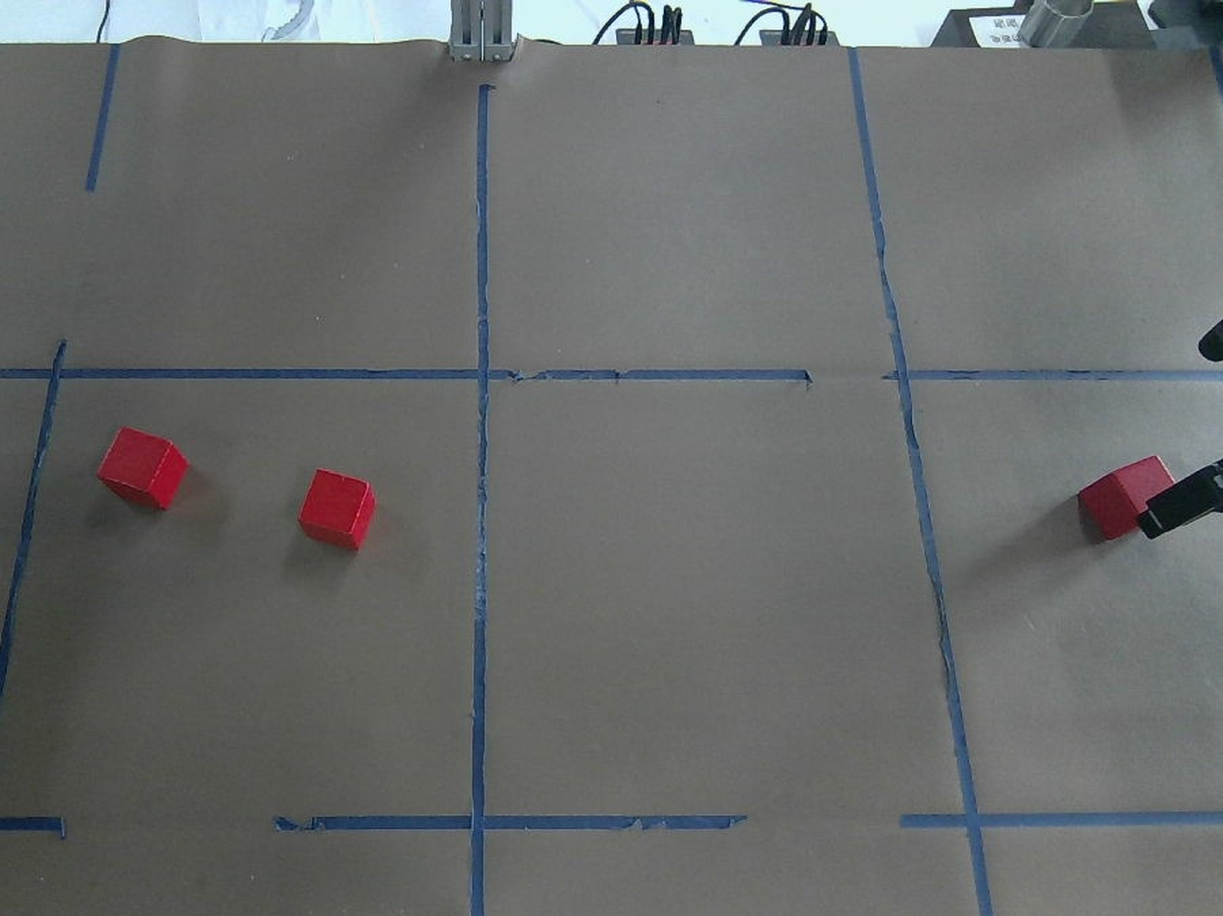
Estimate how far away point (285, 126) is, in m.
0.996
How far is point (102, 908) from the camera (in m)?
0.732
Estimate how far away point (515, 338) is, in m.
0.913
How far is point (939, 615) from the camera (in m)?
0.819
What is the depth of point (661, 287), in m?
0.934
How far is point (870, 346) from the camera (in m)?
0.911
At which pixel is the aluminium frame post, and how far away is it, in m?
(481, 30), 0.993 m
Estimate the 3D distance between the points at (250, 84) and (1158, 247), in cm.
94.7
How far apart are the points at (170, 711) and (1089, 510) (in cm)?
81.6
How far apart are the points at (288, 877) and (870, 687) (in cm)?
49.8
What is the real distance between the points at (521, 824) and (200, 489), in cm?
40.5
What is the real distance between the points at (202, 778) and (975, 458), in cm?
73.1
